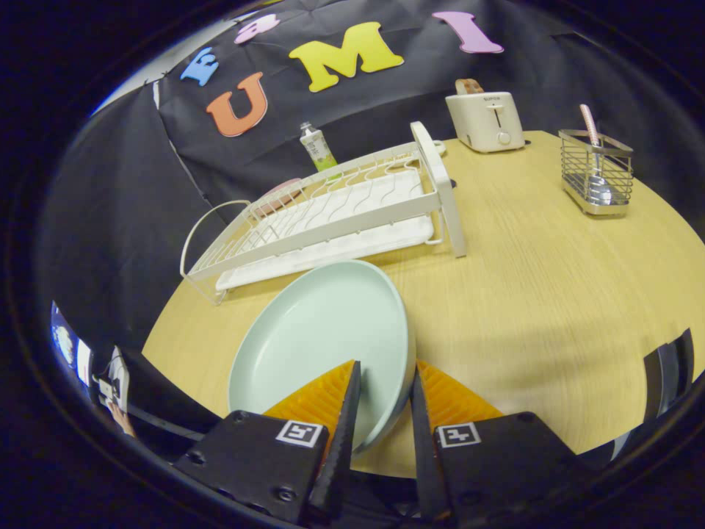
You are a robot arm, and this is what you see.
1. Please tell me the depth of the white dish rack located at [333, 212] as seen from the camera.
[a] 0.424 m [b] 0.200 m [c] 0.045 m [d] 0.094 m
a
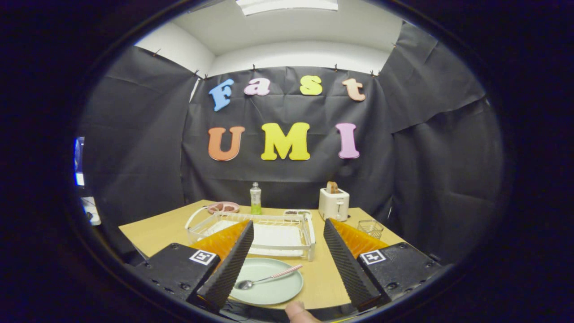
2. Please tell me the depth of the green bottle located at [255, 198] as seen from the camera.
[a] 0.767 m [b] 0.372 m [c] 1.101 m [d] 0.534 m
a
